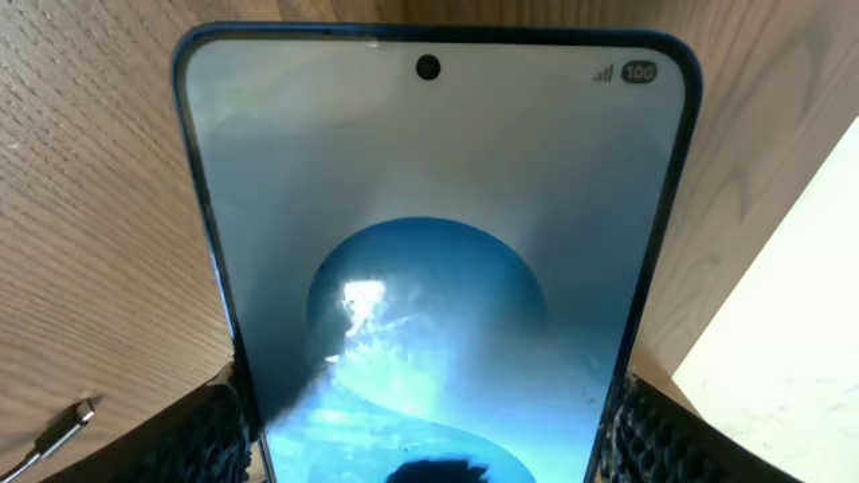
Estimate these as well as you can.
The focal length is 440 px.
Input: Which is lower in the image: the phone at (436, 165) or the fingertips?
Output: The fingertips.
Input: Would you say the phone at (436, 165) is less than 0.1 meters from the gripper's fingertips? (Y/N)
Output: Y.
